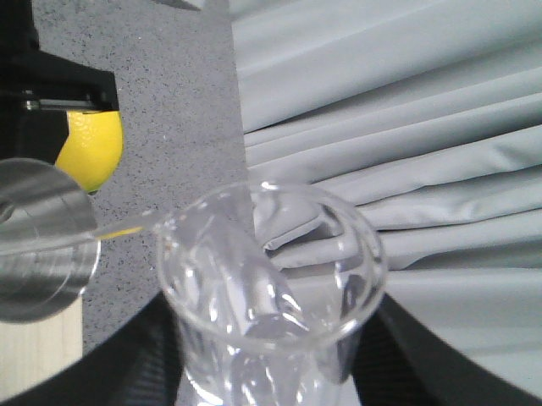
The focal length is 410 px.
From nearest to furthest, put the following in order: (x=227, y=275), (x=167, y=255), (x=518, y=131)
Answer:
1. (x=167, y=255)
2. (x=227, y=275)
3. (x=518, y=131)

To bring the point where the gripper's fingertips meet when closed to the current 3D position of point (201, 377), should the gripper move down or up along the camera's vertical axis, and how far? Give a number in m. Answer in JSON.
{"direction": "down", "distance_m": 0.017}

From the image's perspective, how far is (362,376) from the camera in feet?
0.330

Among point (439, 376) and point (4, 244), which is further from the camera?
point (4, 244)

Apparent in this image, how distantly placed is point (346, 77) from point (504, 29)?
0.199 metres

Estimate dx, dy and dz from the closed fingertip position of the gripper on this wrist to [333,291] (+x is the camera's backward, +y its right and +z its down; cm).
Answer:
(-0.6, 1.7, -0.3)

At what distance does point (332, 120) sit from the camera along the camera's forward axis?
2.018 ft

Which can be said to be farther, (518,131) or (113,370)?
(518,131)

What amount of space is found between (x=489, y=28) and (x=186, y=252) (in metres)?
0.553

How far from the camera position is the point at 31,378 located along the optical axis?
0.271 metres

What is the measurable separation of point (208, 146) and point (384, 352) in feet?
1.609

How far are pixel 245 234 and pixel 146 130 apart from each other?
0.354 meters

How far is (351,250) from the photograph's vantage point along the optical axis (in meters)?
0.278

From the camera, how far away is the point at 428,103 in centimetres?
52.7

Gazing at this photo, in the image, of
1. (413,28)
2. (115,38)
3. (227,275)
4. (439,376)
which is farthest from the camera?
(413,28)

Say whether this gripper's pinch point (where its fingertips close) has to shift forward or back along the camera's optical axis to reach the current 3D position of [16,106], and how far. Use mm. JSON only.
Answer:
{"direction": "forward", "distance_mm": 21}

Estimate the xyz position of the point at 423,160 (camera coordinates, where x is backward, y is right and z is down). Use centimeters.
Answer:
(-52.3, 18.8, -4.2)

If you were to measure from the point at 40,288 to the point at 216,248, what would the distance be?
58 millimetres

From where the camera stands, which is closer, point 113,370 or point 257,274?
point 113,370

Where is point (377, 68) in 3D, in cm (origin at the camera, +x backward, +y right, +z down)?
(-57.3, 14.2, -17.3)

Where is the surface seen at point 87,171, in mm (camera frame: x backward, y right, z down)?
(-275, -123, -15)

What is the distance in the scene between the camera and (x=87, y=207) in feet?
0.441

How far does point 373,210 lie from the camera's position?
1.765 feet

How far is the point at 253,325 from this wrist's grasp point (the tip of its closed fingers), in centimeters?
1.9

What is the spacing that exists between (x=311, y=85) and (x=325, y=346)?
560mm

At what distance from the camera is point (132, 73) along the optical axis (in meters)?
0.438

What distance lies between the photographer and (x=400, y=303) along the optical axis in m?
0.537
